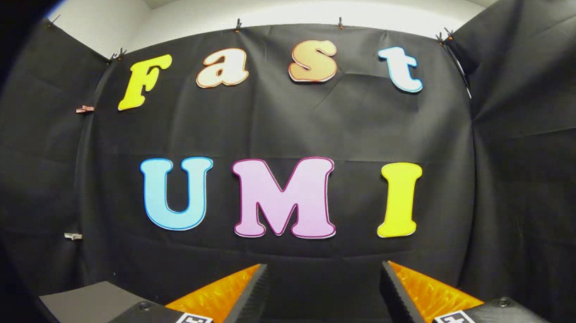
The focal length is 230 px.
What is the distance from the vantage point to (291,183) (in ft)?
2.14

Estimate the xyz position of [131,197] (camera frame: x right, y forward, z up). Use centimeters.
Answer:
(-55.8, 66.6, -13.0)

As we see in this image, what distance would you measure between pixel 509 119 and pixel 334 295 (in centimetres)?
91.9

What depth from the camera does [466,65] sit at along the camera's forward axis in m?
0.72

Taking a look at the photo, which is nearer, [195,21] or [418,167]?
[418,167]

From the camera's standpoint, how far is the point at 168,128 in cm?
69.8

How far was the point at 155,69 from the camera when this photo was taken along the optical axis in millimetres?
746

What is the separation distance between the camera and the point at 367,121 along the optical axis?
68.2cm

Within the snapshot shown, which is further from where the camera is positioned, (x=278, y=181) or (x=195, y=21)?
(x=195, y=21)

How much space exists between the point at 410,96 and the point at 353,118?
0.24 meters

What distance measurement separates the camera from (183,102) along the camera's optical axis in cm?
71.2

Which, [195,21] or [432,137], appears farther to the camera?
[195,21]

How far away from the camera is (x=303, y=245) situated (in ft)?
2.04

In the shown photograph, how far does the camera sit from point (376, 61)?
2.376 feet

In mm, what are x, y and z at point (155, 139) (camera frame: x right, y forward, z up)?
(-452, 694, 88)

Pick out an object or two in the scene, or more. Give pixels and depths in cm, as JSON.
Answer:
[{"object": "booth wall", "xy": [293, 123], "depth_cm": 68.7}]

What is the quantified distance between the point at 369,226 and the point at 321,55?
0.67m

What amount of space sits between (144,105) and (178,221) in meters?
0.49
